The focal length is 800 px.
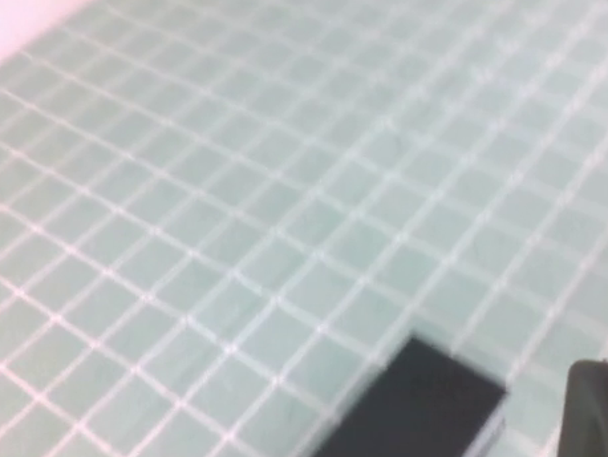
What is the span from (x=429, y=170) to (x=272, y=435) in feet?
0.776

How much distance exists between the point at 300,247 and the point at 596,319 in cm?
20.1

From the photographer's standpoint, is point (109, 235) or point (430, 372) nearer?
point (430, 372)

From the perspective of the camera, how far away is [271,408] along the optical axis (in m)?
0.481

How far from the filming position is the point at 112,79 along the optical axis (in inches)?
28.46

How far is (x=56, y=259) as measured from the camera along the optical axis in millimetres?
586

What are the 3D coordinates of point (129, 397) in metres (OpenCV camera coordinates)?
(-0.108, 0.105, 0.500)

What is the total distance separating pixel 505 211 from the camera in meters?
0.561

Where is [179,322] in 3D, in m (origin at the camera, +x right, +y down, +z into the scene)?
(-0.083, 0.062, 0.534)

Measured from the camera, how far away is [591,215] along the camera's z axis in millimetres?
548

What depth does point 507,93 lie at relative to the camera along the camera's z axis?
642 mm

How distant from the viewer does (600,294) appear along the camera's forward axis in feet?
1.656

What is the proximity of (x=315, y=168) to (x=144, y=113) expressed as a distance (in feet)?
0.549

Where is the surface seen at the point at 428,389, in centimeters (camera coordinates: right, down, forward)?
(6.7, 8.7, 43.0)

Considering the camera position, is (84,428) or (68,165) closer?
(84,428)

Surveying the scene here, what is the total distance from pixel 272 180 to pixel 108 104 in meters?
0.182

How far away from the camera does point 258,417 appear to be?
478mm

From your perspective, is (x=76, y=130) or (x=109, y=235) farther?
(x=76, y=130)

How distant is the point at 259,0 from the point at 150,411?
0.437m

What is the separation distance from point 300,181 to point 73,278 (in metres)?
0.179

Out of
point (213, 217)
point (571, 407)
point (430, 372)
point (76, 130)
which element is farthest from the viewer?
point (76, 130)

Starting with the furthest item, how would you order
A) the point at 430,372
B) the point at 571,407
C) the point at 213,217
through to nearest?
1. the point at 213,217
2. the point at 430,372
3. the point at 571,407

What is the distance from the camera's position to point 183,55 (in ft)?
2.401
